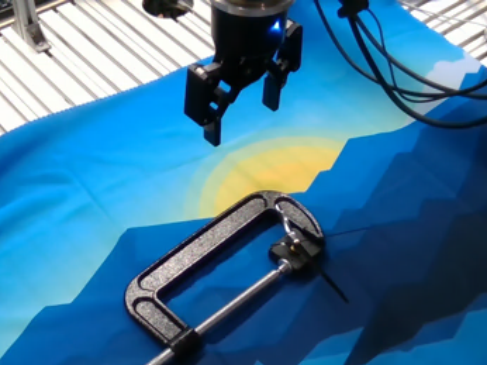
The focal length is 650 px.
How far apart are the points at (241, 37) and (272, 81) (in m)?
0.12
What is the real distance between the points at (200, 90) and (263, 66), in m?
0.09
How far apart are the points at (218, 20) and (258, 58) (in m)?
0.07
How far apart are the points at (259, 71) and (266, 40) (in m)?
0.07
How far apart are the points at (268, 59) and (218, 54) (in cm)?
5.6
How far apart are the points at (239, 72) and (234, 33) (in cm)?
5.0
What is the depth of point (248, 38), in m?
0.62
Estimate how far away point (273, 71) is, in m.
0.70
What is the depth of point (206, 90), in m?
0.65
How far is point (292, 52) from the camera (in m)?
0.71
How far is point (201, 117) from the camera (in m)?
0.67
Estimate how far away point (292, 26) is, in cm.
68.9
